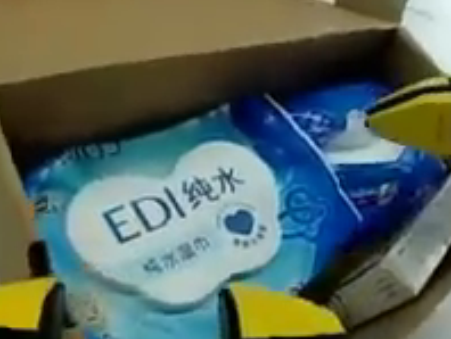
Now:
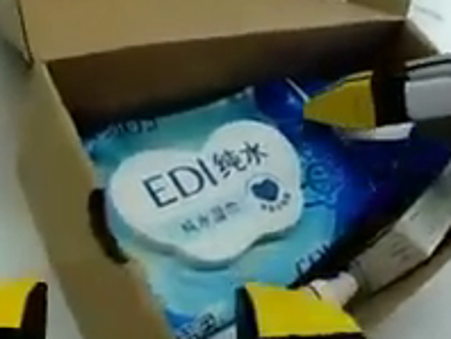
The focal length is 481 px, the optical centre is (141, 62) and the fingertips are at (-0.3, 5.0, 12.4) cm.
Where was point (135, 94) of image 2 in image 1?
[94, 117]
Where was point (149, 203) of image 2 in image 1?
[109, 238]
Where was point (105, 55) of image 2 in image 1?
[55, 78]
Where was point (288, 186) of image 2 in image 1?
[265, 217]
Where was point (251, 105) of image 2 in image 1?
[226, 124]
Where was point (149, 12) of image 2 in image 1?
[113, 22]
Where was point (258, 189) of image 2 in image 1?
[231, 222]
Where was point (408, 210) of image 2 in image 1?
[397, 243]
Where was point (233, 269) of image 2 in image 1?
[200, 311]
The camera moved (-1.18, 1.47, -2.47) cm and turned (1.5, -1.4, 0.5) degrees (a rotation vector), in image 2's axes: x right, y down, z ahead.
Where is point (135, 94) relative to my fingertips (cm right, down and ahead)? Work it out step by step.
Same point in image 1: (94, 117)
Lens distortion: small
Corrected for the turn = (94, 117) rotated by (-1.5, 1.4, -0.5) degrees = (106, 130)
Shift in y = 130 − 94 = 36 px
Pixels from centre = 130 − 62 = 68 px
Depth = (focal length × move down − pixels from centre × move ahead) / shift = (481 × 1.47 − 68 × (-2.47)) / 36 = (707.07 − (-167.96)) / 36 = 875.03 / 36 = 24.3 cm
Right of the camera = (x − centre x) × depth / focal length = (135 − 141) × 24.3 / 481 = -0.3 cm
Down from the camera = (y − centre y) × depth / focal length = (94 − 62) × 24.3 / 481 = 1.6 cm
From the fingertips = (right, down, depth) − fingertips = (-0.3, 1.6, 24.3) − (-0.3, 5.0, 12.4) = (0.0, -3.4, 11.9) cm
Is that point where the fingertips would close? no
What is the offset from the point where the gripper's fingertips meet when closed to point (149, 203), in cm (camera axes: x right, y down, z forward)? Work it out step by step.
Same point in image 1: (109, 238)
Lens distortion: too large to triangulate
Depth ≈ 22.1 cm
Right of the camera ≈ 0.3 cm
Down from the camera ≈ 6.7 cm
From the fingertips = (right, down, depth) − fingertips = (0.3, 6.7, 22.1) − (-0.3, 5.0, 12.4) = (0.6, 1.7, 9.7) cm
Is that point where the fingertips would close? no
